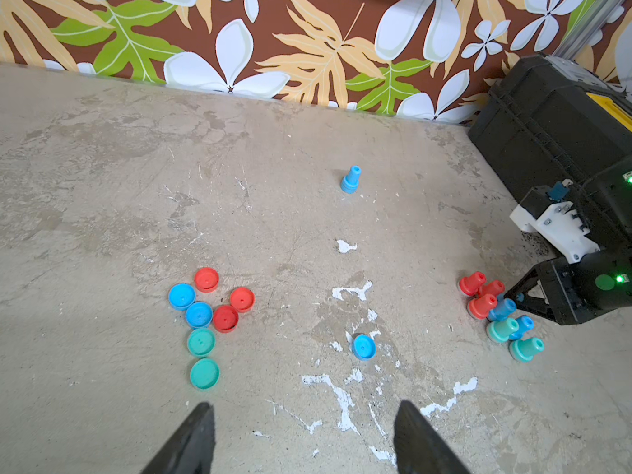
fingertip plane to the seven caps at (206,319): 7.3 in.
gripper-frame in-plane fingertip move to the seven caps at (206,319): Left: 4.1 in, down: 4.6 in.
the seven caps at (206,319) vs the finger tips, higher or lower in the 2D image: Higher.
